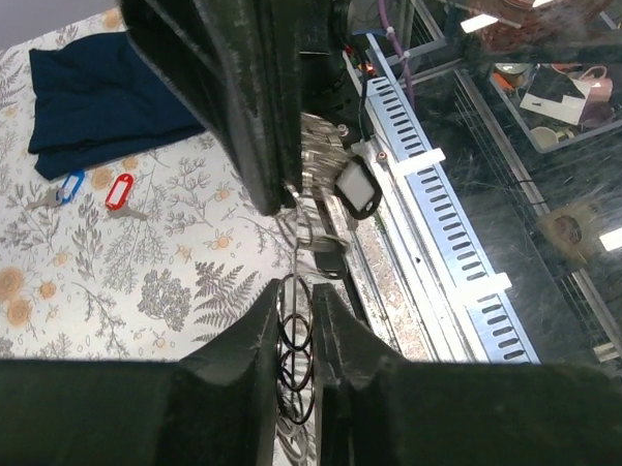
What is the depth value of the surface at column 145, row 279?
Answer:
17.0 in
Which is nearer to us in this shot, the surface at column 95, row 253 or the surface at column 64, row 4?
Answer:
the surface at column 95, row 253
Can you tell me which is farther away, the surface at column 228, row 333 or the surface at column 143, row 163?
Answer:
the surface at column 143, row 163
